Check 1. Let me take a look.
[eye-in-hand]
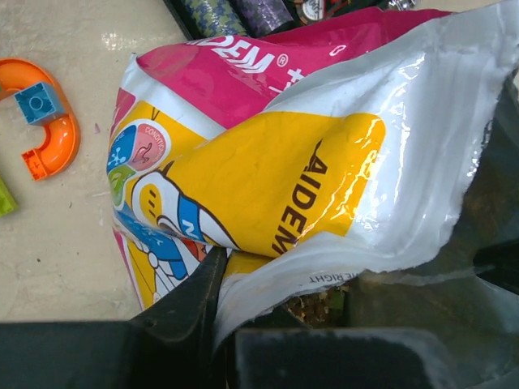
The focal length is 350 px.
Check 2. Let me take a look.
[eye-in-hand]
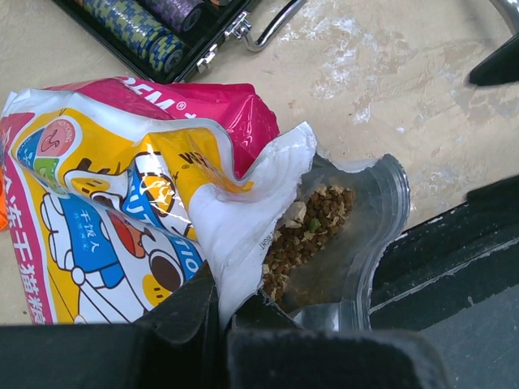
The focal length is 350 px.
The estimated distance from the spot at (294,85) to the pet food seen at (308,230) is 17.9 cm.
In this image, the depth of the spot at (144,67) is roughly 33.9 cm.
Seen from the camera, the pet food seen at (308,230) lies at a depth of 29.1 cm.
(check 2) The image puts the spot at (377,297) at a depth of 39.9 cm.
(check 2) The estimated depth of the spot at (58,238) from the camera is 15.7 cm.
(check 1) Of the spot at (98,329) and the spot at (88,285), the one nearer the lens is the spot at (98,329).
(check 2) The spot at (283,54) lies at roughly 38.3 cm from the camera.
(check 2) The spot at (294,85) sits 38.5 cm from the camera.
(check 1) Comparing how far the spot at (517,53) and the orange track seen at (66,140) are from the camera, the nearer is the spot at (517,53).
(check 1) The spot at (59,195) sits 37.3 cm from the camera.
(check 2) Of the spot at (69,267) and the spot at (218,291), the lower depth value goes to the spot at (218,291).
